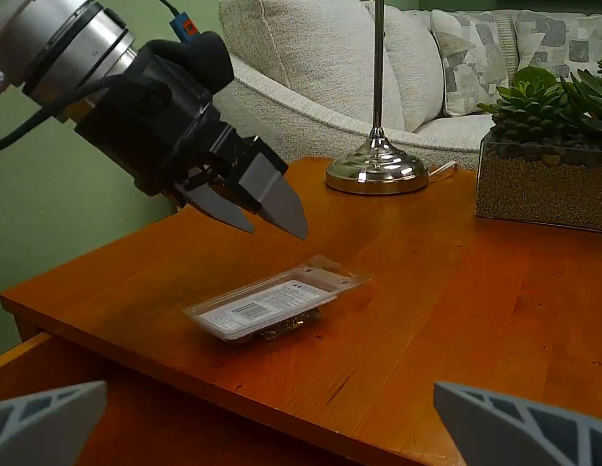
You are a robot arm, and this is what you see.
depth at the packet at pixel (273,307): 35.4cm.
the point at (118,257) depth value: 50.1cm.
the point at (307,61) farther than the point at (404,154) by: 34.1cm.
